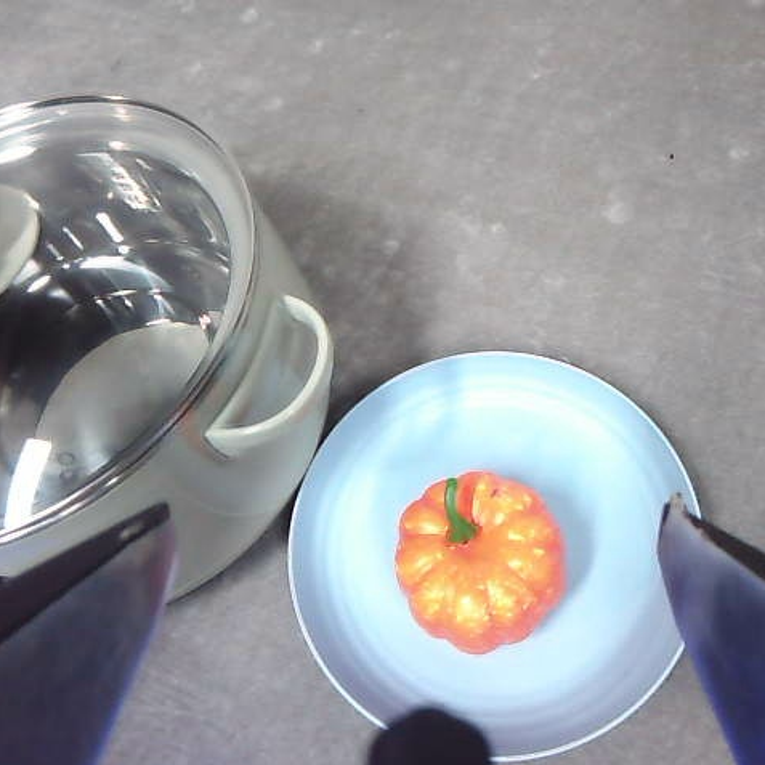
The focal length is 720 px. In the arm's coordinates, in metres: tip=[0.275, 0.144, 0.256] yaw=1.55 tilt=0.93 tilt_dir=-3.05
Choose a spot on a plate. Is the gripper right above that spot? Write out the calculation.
Plate: at (566, 417)
Where the gripper would land: (482, 709)
Gap right in the picture: about 0.051 m
Gap up in the picture: about 0.142 m
Picture right, in the arm's axes = (cos(yaw), sin(yaw)) = (cos(1.55), sin(1.55)) = (0.021, 1.000)
Picture up, in the arm's axes = (-sin(yaw), cos(yaw)) = (-1.000, 0.021)
Move = gap right * picture right + gap up * picture up = 0.051 * (0.021, 1.000) + 0.142 * (-1.000, 0.021) = (-0.141, 0.054) m
Target = tip + move = (0.275, 0.144) + (-0.141, 0.054) = (0.134, 0.198) m
Distance to move = sqrt((-0.141)^2 + 0.054^2) = 0.151 m
Lined up (within 0.02 m)? 0.151 >= 0.02, so no
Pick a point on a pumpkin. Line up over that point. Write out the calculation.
Pumpkin: at (478, 558)
Where the gripper would land: (482, 709)
Gap right in the picture: about 0.003 m
Gap up in the picture: about 0.052 m
Picture right, in the arm's axes = (cos(yaw), sin(yaw)) = (cos(1.55), sin(1.55)) = (0.021, 1.000)
Picture up, in the arm's axes = (-sin(yaw), cos(yaw)) = (-1.000, 0.021)
Move = gap right * picture right + gap up * picture up = 0.003 * (0.021, 1.000) + 0.052 * (-1.000, 0.021) = (-0.052, 0.004) m
Target = tip + move = (0.275, 0.144) + (-0.052, 0.004) = (0.223, 0.148) m
Distance to move = sqrt((-0.052)^2 + 0.004^2) = 0.052 m
Lined up already (within 0.02 m)? 0.052 >= 0.02, so no
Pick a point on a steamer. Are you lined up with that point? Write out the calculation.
Steamer: at (254, 435)
Where the gripper would land: (482, 709)
Gap right in the picture: about -0.082 m
Gap up in the picture: about 0.084 m
Picture right, in the arm's axes = (cos(yaw), sin(yaw)) = (cos(1.55), sin(1.55)) = (0.021, 1.000)
Picture up, in the arm's axes = (-sin(yaw), cos(yaw)) = (-1.000, 0.021)
Move = gap right * picture right + gap up * picture up = -0.082 * (0.021, 1.000) + 0.084 * (-1.000, 0.021) = (-0.086, -0.080) m
Target = tip + move = (0.275, 0.144) + (-0.086, -0.080) = (0.189, 0.064) m
Distance to move = sqrt((-0.086)^2 + (-0.080)^2) = 0.117 m
Lined up (within 0.02 m)? 0.117 >= 0.02, so no
